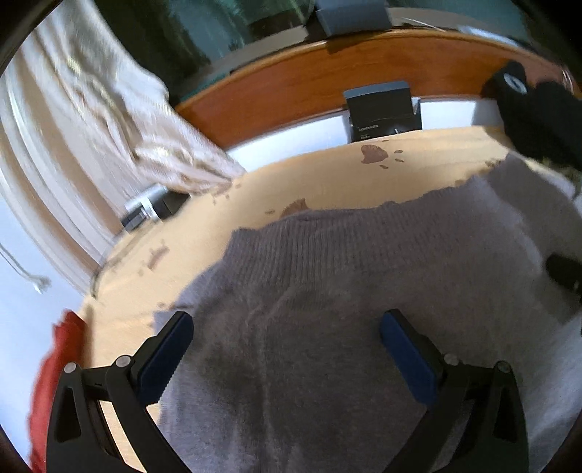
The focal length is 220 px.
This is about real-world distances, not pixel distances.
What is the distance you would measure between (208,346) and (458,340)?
0.142 metres

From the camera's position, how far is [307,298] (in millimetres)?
132

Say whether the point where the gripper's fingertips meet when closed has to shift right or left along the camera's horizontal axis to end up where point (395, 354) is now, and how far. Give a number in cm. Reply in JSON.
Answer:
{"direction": "right", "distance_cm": 4.9}

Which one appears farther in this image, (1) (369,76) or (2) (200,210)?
(2) (200,210)

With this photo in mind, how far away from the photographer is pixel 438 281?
0.348ft

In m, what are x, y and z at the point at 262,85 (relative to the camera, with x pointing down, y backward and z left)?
(-0.236, -0.262, 0.036)

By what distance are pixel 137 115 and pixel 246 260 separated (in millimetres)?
348

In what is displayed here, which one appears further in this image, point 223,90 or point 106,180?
point 106,180

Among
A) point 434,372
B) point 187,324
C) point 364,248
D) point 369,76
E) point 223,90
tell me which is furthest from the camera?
point 223,90

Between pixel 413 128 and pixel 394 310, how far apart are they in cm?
30.1

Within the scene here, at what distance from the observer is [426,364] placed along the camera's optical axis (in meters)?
0.059

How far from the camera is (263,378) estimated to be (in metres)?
0.101

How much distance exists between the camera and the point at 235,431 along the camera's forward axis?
3.22 inches

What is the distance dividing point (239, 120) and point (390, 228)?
11.48 inches

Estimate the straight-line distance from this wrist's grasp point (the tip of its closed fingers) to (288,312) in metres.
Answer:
0.005

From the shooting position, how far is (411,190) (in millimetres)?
187

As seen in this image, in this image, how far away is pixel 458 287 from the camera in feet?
0.317

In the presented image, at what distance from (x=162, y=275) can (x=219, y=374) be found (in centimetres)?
18.9

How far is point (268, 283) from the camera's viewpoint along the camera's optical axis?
0.505 ft

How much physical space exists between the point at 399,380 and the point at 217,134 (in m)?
0.397

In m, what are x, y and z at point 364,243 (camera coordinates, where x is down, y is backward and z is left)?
(-0.002, -0.151, -0.054)

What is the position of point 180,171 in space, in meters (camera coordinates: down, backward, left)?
(-0.122, -0.318, 0.173)

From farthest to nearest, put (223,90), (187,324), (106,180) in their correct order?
(106,180) → (223,90) → (187,324)

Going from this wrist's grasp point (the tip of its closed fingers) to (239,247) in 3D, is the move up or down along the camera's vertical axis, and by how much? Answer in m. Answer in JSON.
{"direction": "up", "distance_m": 0.034}

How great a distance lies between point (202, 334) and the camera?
0.438 ft

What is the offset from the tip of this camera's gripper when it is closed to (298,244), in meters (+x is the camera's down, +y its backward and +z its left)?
(-0.037, -0.042, -0.009)

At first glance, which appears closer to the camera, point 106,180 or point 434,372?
point 434,372
